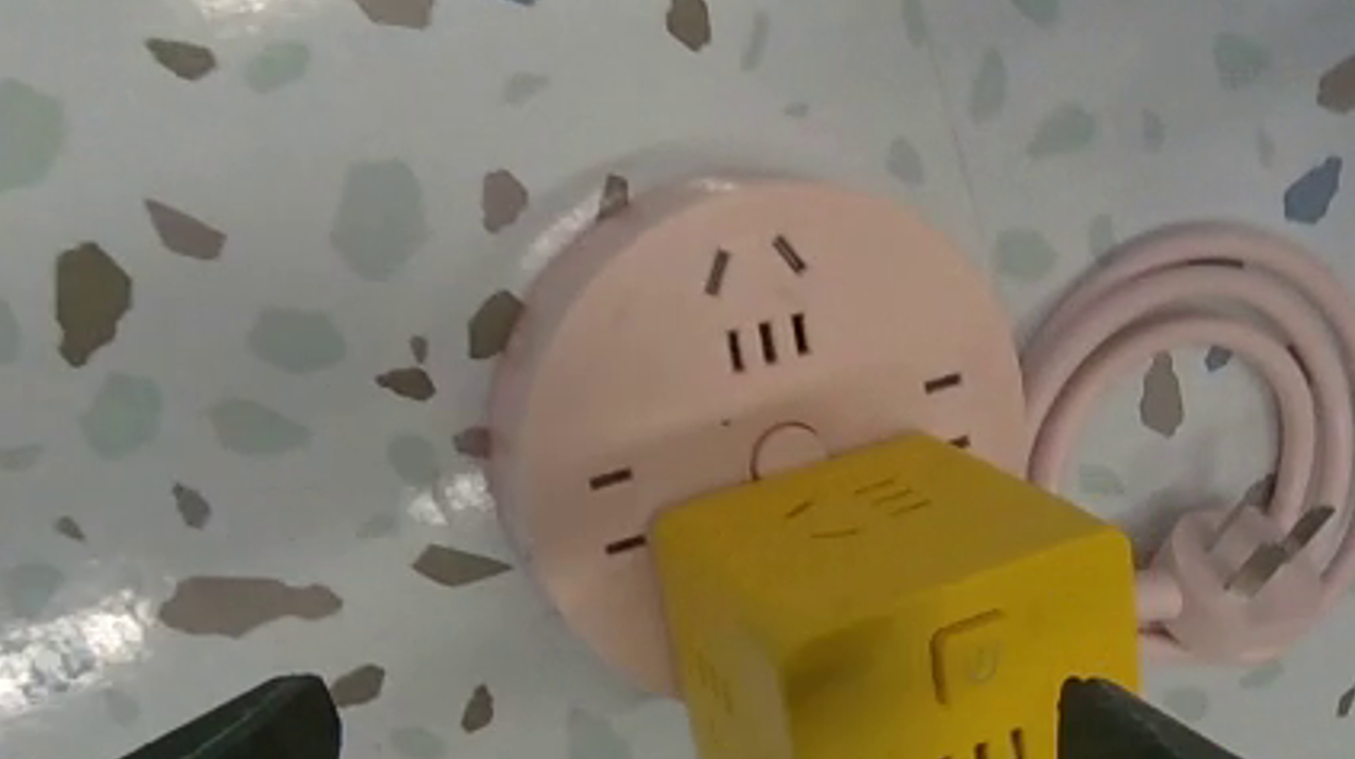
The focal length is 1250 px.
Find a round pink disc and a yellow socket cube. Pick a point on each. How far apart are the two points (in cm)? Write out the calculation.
Round pink disc: pixel (728, 334), depth ≈ 21.9 cm
Yellow socket cube: pixel (885, 613), depth ≈ 17.5 cm
Gap in the image plane ≈ 5.0 cm
Depth gap = 21.9 - 17.5 = 4.4 cm
Total distance = sqrt(gap in the image plane^2 + depth gap^2) = sqrt(5.0^2 + 4.4^2) = 6.7 cm
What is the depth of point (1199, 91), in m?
0.273
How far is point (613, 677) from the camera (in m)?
0.261
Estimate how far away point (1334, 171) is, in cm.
29.2
